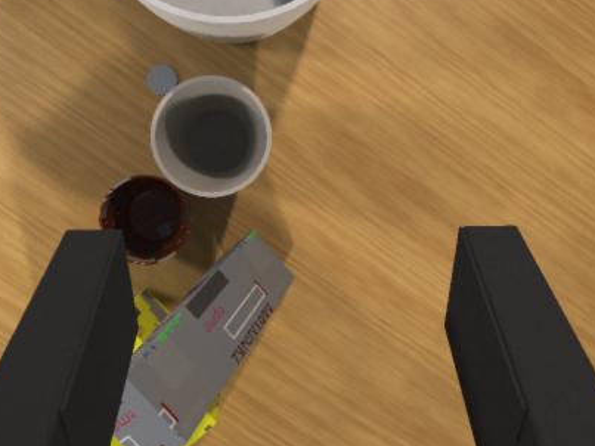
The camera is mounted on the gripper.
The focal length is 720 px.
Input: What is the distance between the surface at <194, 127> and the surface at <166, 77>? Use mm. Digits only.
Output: 44
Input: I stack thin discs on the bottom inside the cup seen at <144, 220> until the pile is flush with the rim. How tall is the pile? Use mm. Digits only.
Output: 52
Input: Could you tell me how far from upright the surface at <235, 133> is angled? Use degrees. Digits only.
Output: 90
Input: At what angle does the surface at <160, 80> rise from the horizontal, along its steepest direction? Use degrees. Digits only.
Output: 0
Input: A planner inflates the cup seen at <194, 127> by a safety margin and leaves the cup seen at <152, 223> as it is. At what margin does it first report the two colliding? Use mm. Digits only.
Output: 9
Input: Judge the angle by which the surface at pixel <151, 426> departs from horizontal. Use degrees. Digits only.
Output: 28
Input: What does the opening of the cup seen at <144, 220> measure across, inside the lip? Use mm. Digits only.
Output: 60
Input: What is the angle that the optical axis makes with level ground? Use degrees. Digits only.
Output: 84
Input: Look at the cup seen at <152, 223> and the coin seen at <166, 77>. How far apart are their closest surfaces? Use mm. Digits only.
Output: 68
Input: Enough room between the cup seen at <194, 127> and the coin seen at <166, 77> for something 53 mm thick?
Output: No.
